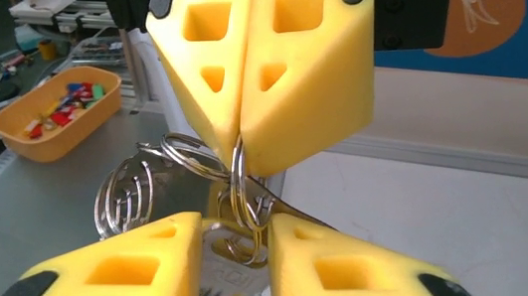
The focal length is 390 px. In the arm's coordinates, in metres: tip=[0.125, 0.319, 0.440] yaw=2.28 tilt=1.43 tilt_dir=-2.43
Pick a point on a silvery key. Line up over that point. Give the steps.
Silvery key: pixel (228, 278)
Spot straight below the gripper: (236, 230)
Gap right in the image ≈ -0.002 m
Gap up in the image ≈ -0.005 m
Image right, in the arm's axes = (cos(yaw), sin(yaw)) = (cos(2.28), sin(2.28)) = (-0.651, 0.759)
Image up, in the arm's axes = (-sin(yaw), cos(yaw)) = (-0.759, -0.651)
Move = gap right × image right + gap up × image up = -0.002 × (-0.651, 0.759) + (-0.005) × (-0.759, -0.651) = (0.005, 0.002) m
Target = tip + move = (0.125, 0.319) + (0.005, 0.002) = (0.130, 0.321) m
Distance to move = √(0.005² + 0.002²) = 0.005 m
Lined up before moving (within 0.02 m)? 0.005 < 0.02, so yes
